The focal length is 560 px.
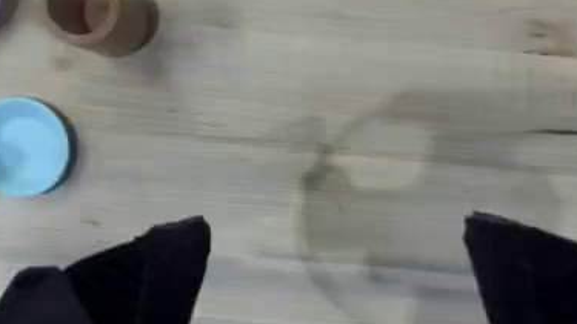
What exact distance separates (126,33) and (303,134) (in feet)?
0.493

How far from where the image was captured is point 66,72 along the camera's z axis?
18.39 inches

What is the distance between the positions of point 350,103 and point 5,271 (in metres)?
0.315

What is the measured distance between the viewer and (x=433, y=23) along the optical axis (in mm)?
437

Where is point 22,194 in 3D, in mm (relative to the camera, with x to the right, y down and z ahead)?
(-210, 26, 463)

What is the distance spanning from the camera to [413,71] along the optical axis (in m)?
0.440

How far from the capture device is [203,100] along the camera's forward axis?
457 mm

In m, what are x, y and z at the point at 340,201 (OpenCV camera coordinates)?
(0.042, 0.032, 0.450)

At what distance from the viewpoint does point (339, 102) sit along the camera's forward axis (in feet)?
1.465

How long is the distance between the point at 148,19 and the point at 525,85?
296 mm

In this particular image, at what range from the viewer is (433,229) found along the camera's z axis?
444mm

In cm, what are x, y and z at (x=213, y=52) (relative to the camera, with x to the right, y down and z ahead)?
(-5.9, -8.6, 45.5)

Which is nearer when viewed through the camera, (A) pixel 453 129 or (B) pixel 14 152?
(A) pixel 453 129

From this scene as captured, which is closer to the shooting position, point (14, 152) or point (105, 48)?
point (105, 48)

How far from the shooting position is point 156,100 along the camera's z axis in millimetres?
461

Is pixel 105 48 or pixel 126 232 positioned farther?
pixel 126 232

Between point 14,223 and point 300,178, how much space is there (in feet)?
0.779

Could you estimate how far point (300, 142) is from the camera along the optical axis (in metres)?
0.451

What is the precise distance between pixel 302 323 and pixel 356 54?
22.2cm

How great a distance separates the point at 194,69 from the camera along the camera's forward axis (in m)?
0.457

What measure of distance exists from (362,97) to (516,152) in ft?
0.425
